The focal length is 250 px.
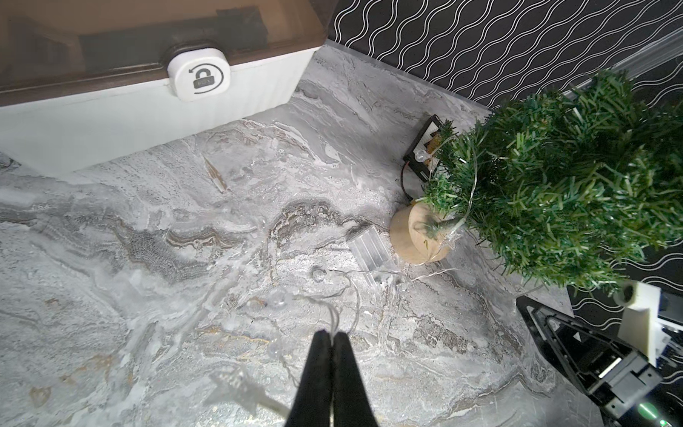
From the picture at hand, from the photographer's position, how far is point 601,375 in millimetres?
287

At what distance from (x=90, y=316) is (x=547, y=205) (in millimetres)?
441

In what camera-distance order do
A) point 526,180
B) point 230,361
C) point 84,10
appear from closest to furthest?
point 84,10
point 526,180
point 230,361

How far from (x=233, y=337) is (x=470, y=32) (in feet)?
2.216

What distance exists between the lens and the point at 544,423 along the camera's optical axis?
0.496m

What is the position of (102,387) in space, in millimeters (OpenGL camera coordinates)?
(-230, -157, -241)

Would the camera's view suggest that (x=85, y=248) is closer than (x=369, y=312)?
Yes

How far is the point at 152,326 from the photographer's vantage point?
0.269 metres

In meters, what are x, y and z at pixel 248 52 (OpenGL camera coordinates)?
(-0.089, 0.145, -0.238)

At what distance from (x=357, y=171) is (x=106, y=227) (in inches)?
13.53

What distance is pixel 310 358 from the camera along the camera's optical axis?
0.081 metres

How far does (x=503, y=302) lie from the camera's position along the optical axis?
0.529 m

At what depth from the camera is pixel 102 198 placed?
10.78 inches

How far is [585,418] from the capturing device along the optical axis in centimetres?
55.4

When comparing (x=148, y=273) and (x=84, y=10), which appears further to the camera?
(x=148, y=273)

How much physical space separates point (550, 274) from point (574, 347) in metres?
0.159

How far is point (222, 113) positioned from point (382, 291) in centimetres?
33.3

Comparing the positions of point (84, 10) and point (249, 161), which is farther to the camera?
point (249, 161)

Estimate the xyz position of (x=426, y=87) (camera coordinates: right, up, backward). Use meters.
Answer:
(0.200, 0.281, -0.599)

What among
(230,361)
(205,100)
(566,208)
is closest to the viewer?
(566,208)

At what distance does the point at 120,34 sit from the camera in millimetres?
162

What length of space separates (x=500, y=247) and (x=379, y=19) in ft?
1.510

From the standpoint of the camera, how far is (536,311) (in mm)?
330
